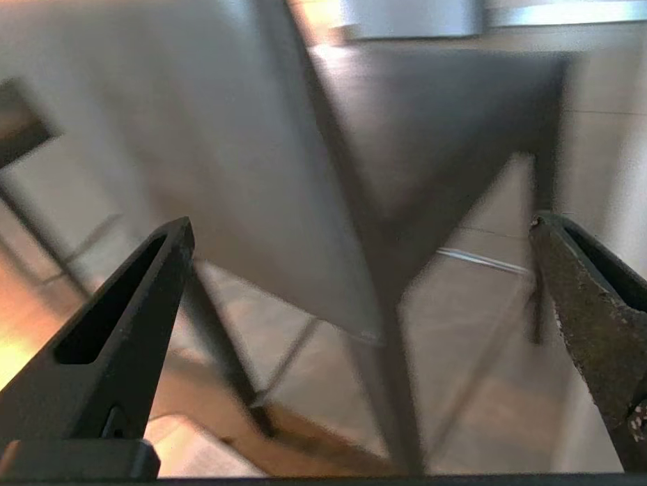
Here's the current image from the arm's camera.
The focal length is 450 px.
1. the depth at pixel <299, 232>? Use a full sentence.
From where the picture was taken, pixel <299, 232> is about 291 millimetres away.
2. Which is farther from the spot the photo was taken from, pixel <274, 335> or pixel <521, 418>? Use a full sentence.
Between pixel <274, 335> and pixel <521, 418>, the object deeper in the scene is pixel <274, 335>.
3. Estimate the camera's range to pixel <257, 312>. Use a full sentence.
The camera sees pixel <257, 312> at a depth of 1051 millimetres.
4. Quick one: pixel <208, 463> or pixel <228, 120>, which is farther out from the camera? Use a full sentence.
Between pixel <228, 120> and pixel <208, 463>, the more distant from the lens is pixel <208, 463>.
